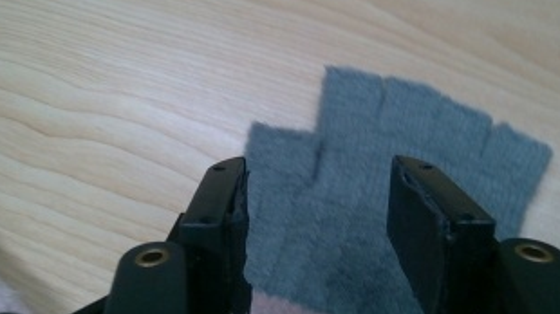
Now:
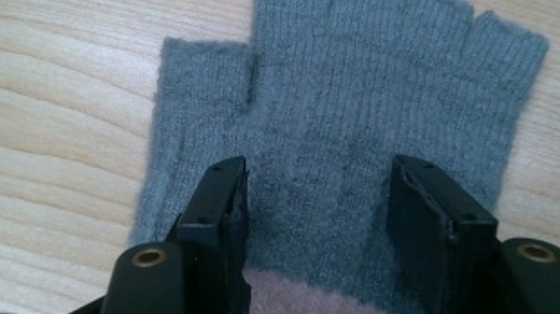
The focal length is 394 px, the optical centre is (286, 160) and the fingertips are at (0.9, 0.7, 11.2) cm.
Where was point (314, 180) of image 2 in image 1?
[362, 242]
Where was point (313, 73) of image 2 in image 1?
[364, 159]
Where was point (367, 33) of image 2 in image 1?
[407, 132]
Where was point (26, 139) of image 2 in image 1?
[134, 189]
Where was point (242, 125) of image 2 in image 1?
[307, 195]
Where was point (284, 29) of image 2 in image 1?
[343, 123]
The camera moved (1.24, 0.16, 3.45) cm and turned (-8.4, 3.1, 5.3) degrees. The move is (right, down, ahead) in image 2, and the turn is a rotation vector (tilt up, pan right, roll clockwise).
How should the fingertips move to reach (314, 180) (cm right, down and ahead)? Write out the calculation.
In image 1: (362, 242)
Lens distortion: small
Corrected for the turn = (362, 242) rotated by (8.4, -3.1, -5.3) degrees = (343, 177)
Parallax in x = 343 - 314 = 29 px
Pixels from centre = 343 - 286 = 57 px
Depth = (focal length * move right - pixels from centre * move ahead) / parallax = (394 * 1.24 - 57 * 3.45) / 29 = (488.56 - 196.65) / 29 = 291.91 / 29 = 10.1 cm
Right of the camera = (x - centre x) * depth / focal length = (314 - 286) * 10.1 / 394 = 0.7 cm
Down from the camera = (y - centre y) * depth / focal length = (180 - 160) * 10.1 / 394 = 0.5 cm
Offset = (right, down, depth) - fingertips = (0.7, 0.5, 10.1) - (0.9, 0.7, 11.2) = (-0.2, -0.2, -1.1) cm
Is that point where the fingertips would close? yes
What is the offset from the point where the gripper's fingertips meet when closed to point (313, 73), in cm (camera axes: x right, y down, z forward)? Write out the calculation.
In image 1: (364, 159)
Lens distortion: small
Corrected for the turn = (364, 159) rotated by (8.4, -3.1, -5.3) degrees = (340, 95)
Parallax in x = 340 - 313 = 27 px
Pixels from centre = 340 - 286 = 54 px
Depth = (focal length * move right - pixels from centre * move ahead) / parallax = (394 * 1.24 - 54 * 3.45) / 27 = (488.56 - 186.3) / 27 = 302.26 / 27 = 11.2 cm
Right of the camera = (x - centre x) * depth / focal length = (313 - 286) * 11.2 / 394 = 0.8 cm
Down from the camera = (y - centre y) * depth / focal length = (73 - 160) * 11.2 / 394 = -2.5 cm
Offset = (right, down, depth) - fingertips = (0.8, -2.5, 11.2) - (0.9, 0.7, 11.2) = (-0.1, -3.2, 0.0) cm
Is that point where the fingertips would close? no
